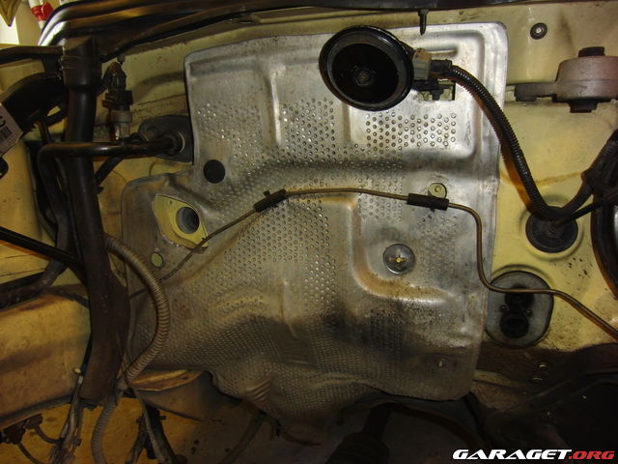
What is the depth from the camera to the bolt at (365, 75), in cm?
47.0
